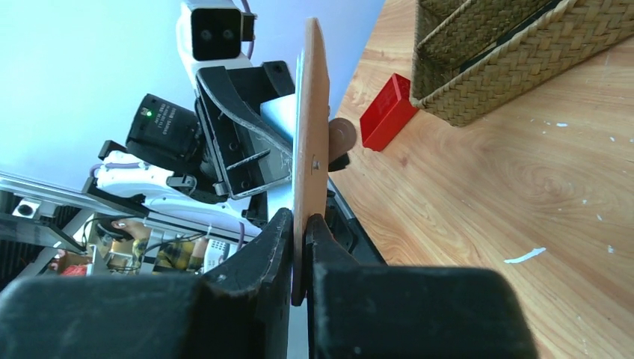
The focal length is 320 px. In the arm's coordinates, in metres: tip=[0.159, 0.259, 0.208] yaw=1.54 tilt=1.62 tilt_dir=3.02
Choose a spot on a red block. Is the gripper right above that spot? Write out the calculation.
Red block: at (390, 111)
Spot straight below the gripper: (567, 299)
Gap right in the image ≈ -0.063 m
Gap up in the image ≈ 0.284 m
Image right, in the arm's axes = (cos(yaw), sin(yaw)) = (cos(1.54), sin(1.54)) = (0.031, 1.000)
Image up, in the arm's axes = (-sin(yaw), cos(yaw)) = (-1.000, 0.031)
Move = gap right × image right + gap up × image up = -0.063 × (0.031, 1.000) + 0.284 × (-1.000, 0.031) = (-0.286, -0.054) m
Target = tip + move = (0.159, 0.259) + (-0.286, -0.054) = (-0.127, 0.205) m
Length of the move = √((-0.286)² + (-0.054)²) = 0.291 m
Lined up (within 0.02 m)? 0.291 ≥ 0.02, so no
